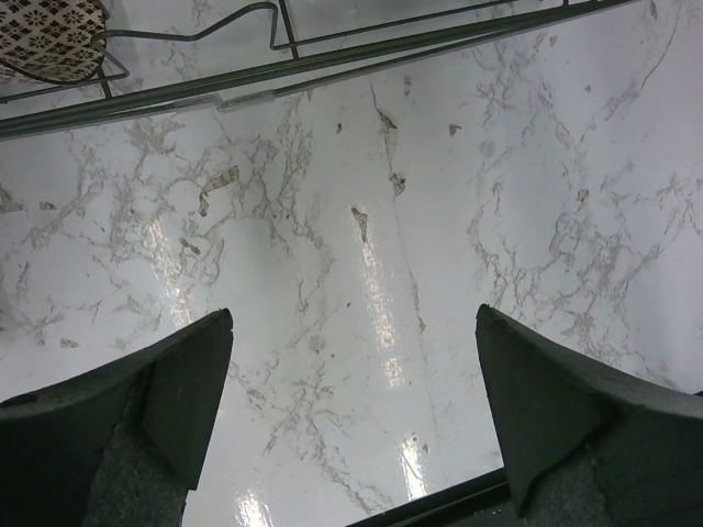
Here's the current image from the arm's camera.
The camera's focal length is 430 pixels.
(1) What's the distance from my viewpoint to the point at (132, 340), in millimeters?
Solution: 291 mm.
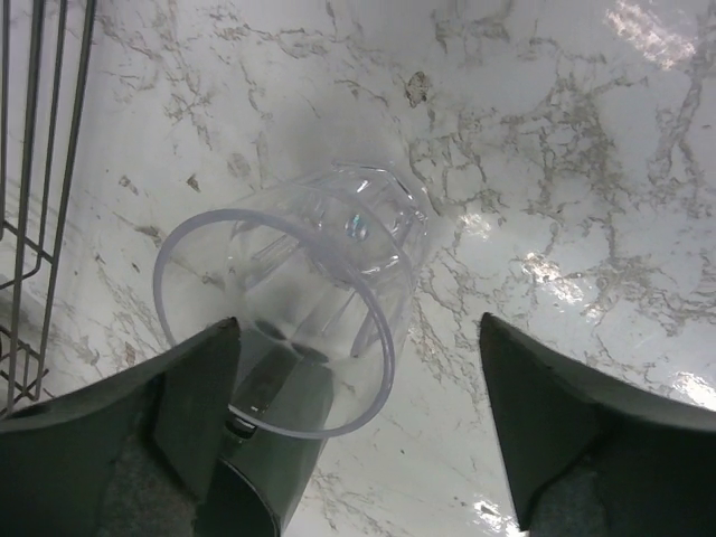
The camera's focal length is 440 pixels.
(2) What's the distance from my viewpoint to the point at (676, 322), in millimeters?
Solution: 179 mm.
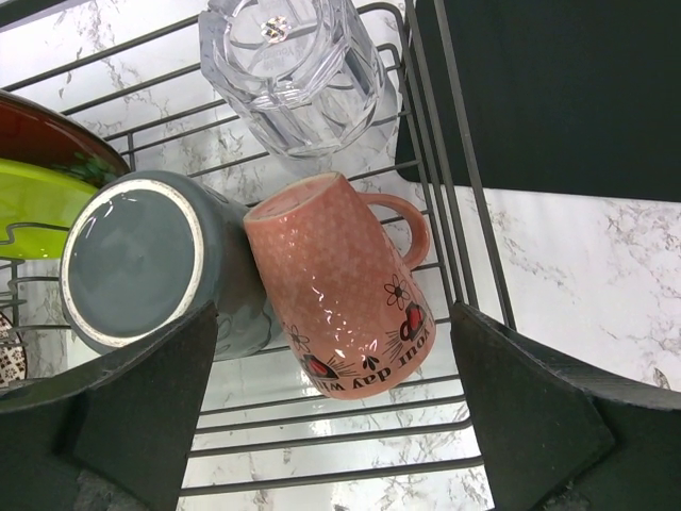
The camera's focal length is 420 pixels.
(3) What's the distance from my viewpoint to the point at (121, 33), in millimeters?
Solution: 331 mm.
